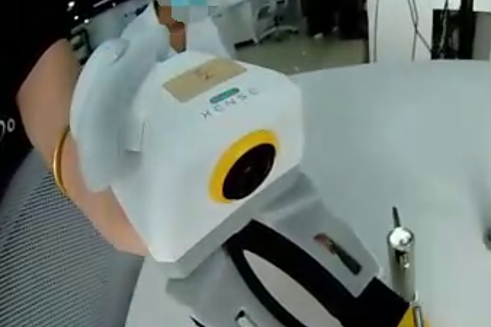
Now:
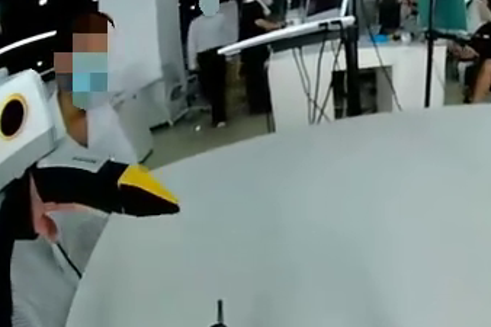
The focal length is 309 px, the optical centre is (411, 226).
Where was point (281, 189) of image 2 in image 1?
[409, 117]
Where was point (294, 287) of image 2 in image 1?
[430, 208]
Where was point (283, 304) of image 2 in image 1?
[420, 222]
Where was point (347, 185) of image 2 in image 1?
[475, 125]
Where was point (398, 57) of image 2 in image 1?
out of view
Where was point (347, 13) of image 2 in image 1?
out of view
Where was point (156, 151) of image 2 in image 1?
hidden
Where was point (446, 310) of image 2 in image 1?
out of view
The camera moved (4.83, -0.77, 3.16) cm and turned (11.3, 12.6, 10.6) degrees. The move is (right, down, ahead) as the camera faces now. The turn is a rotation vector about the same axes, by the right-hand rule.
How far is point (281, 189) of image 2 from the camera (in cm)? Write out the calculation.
Same point in image 1: (409, 117)
Lens distortion: too large to triangulate
Estimated depth ≈ 31.8 cm
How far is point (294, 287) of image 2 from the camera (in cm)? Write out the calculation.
Same point in image 1: (430, 208)
Lens distortion: too large to triangulate
Estimated depth ≈ 21.1 cm
